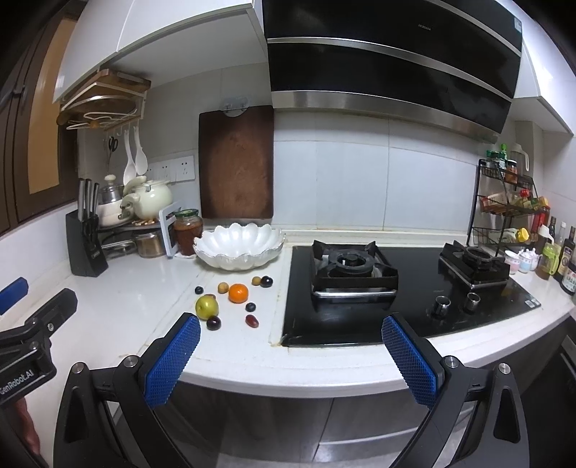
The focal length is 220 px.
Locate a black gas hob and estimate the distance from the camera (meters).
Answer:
(396, 288), 0.473 meters

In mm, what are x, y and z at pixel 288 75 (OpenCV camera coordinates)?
(-6, -478, 482)

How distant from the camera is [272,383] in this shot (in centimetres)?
28.3

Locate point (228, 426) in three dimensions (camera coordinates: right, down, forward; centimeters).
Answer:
(-15.1, 43.0, 39.2)

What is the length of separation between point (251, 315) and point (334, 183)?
52.7cm

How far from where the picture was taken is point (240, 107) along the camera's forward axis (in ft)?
2.091

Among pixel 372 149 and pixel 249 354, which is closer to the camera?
pixel 249 354

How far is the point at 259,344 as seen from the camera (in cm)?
35.8

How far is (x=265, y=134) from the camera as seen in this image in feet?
2.143

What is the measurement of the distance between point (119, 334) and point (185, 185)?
594 millimetres

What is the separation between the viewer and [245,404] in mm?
324

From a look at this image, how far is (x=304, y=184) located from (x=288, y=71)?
38.3cm

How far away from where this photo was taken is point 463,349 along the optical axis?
0.293 metres

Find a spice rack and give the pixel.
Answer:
(504, 202)

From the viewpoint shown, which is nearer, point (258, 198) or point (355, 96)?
point (355, 96)

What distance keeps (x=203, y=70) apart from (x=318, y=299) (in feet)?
2.802

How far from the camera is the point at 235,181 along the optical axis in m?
0.717

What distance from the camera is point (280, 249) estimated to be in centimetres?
62.2

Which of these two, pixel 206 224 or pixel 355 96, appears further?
pixel 206 224
